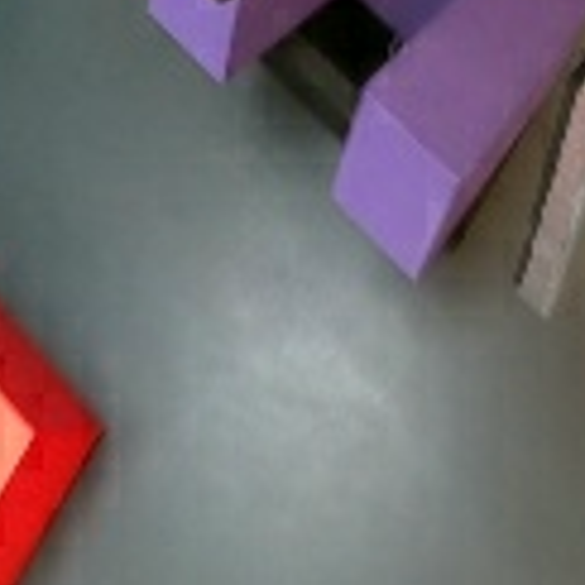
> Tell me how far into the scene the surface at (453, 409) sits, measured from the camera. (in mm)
Estimated at 266 millimetres.
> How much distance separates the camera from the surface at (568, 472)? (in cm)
Looks like 25.6 centimetres.
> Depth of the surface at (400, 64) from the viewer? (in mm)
It's 192 millimetres away.
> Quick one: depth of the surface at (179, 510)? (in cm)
Its depth is about 28.1 centimetres.
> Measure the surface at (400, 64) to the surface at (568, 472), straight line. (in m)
I'd say 0.130 metres.
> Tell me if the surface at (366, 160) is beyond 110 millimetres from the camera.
yes
